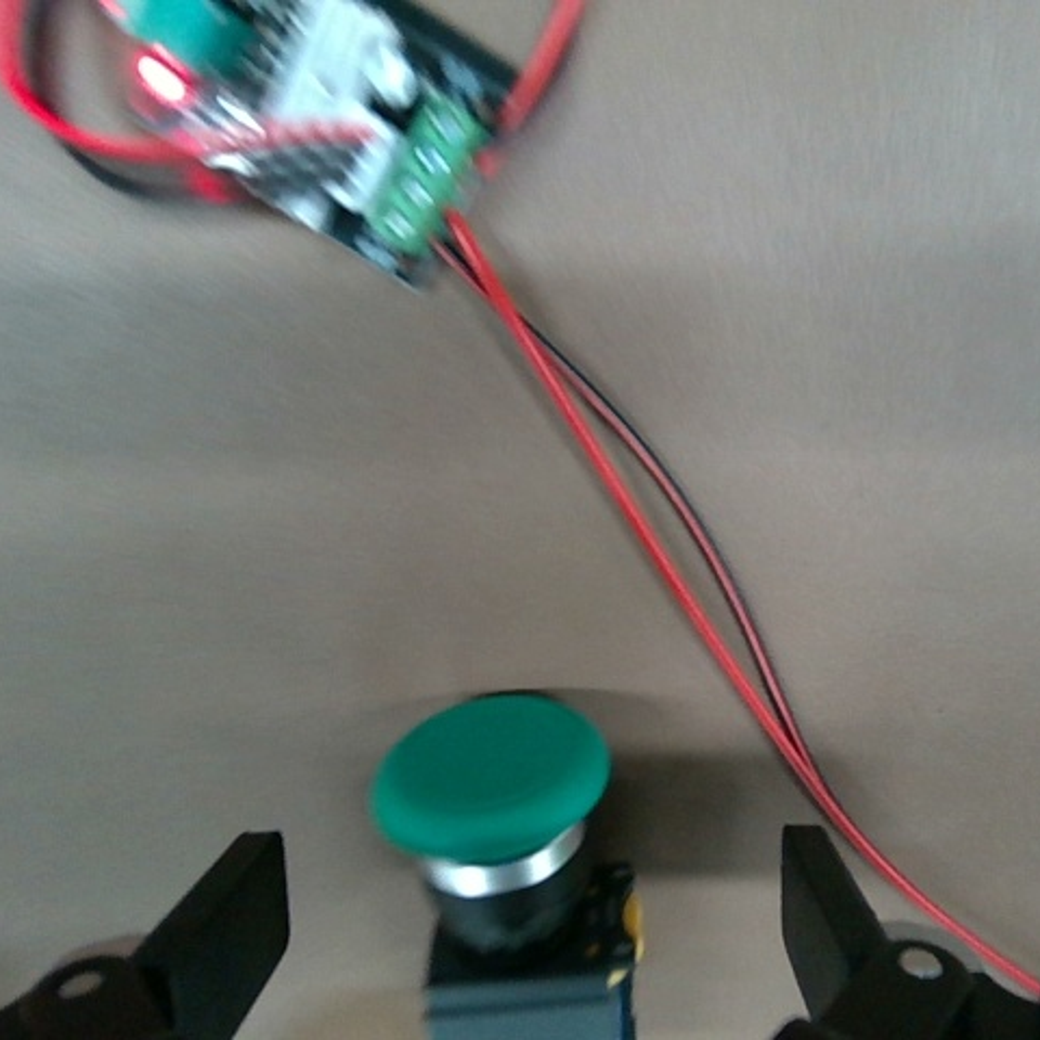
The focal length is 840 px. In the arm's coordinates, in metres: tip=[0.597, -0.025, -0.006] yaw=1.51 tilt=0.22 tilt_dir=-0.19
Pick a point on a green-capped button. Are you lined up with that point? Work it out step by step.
Green-capped button: pixel (495, 778)
Spot straight below the gripper: (539, 846)
Error right in the picture ≈ -0.005 m
Error up in the picture ≈ 0.029 m
Picture right, in the arm's axes = (cos(yaw), sin(yaw)) = (cos(1.51), sin(1.51)) = (0.061, 0.998)
Picture up, in the arm's axes = (-sin(yaw), cos(yaw)) = (-0.998, 0.061)
Move = error right · picture right + error up · picture up = -0.005 · (0.061, 0.998) + 0.029 · (-0.998, 0.061) = (-0.029, -0.003) m
Goal = tip + move = (0.597, -0.025) + (-0.029, -0.003) = (0.568, -0.028) m
Length of the move = √((-0.029)² + (-0.003)²) = 0.029 m
Lined up (within 0.02 m)? 0.029 ≥ 0.02, so no
